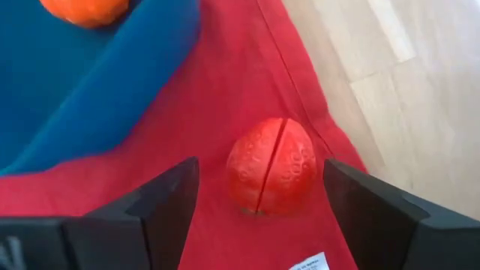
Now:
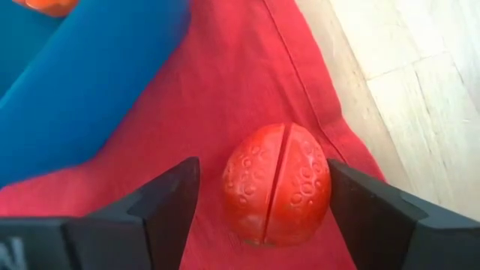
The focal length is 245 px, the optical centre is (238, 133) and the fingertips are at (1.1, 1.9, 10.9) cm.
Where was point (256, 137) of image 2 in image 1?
[258, 127]
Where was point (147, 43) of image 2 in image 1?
[166, 49]
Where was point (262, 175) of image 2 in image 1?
[260, 157]
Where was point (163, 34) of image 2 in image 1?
[178, 42]
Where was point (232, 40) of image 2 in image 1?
[235, 47]
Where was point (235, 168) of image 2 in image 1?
[239, 149]
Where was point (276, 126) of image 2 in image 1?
[274, 119]
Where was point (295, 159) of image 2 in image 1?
[286, 145]
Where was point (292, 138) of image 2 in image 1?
[286, 130]
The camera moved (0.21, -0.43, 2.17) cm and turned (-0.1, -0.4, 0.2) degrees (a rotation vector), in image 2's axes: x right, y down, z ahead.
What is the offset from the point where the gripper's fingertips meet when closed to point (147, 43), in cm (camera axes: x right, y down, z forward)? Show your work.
In image 1: (166, 49)
Lens distortion: small
With the camera's turn undone = (166, 49) rotated by (0.1, 0.4, -0.2) degrees = (168, 49)
Shift in x = 168 - 147 = 21 px
Pixels from centre = 168 - 238 = -70 px
Depth = (focal length × move right - pixels from centre × move ahead) / shift = (245 × 0.21 - (-70) × 2.17) / 21 = (51.45 - (-151.9)) / 21 = 203.35 / 21 = 9.7 cm
Right of the camera = (x - centre x) × depth / focal length = (147 - 238) × 9.7 / 245 = -3.6 cm
Down from the camera = (y - centre y) × depth / focal length = (43 - 133) × 9.7 / 245 = -3.6 cm
From the fingertips = (right, down, depth) - fingertips = (-3.6, -3.6, 9.7) - (1.1, 1.9, 10.9) = (-4.7, -5.5, -1.2) cm
Would the fingertips close on that exact spot? no
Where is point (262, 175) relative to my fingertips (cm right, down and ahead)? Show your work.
In image 1: (260, 157)
Lens distortion: small
With the camera's turn undone = (260, 157) rotated by (0.1, 0.4, -0.2) degrees = (262, 157)
Shift in y = 157 - 175 = -18 px
Pixels from centre = 157 - 133 = 24 px
Depth = (focal length × move down - pixels from centre × move ahead) / shift = (245 × (-0.43) - 24 × 2.17) / (-18) = (-105.35 - 52.08) / (-18) = -157.43 / (-18) = 8.7 cm
Right of the camera = (x - centre x) × depth / focal length = (262 - 238) × 8.7 / 245 = 0.9 cm
Down from the camera = (y - centre y) × depth / focal length = (175 - 133) × 8.7 / 245 = 1.5 cm
From the fingertips = (right, down, depth) - fingertips = (0.9, 1.5, 8.7) - (1.1, 1.9, 10.9) = (-0.2, -0.4, -2.2) cm
Would the fingertips close on that exact spot? maybe
